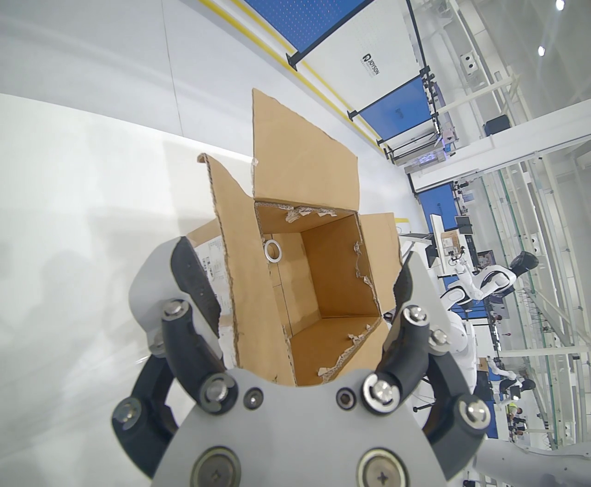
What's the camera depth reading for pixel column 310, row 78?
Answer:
7.4 ft
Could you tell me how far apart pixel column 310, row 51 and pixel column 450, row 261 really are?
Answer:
8.0 ft
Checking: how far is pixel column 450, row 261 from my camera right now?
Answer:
7.1 ft
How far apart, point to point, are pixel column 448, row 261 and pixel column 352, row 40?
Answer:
7.7 ft
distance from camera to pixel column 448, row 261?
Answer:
7.2 ft
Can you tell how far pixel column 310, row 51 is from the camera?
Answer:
6.5 ft
